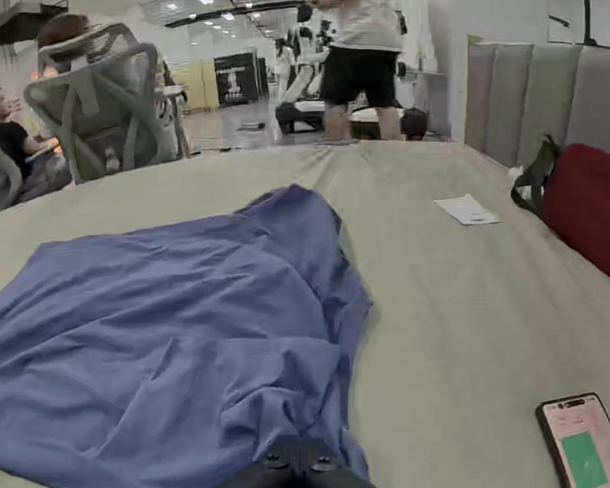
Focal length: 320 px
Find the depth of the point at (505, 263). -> 387 millimeters
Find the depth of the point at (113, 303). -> 358 millimeters
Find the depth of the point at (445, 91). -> 2743 millimeters
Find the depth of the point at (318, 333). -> 300 millimeters
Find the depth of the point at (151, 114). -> 1181 millimeters
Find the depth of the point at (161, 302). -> 340 millimeters
